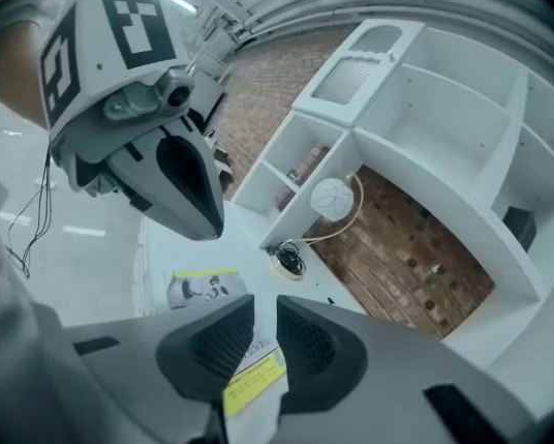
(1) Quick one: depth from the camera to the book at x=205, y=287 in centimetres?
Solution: 28.9 cm
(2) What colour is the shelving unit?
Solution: The shelving unit is white.
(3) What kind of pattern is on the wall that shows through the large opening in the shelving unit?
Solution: Brick pattern
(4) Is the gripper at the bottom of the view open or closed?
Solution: Slightly open
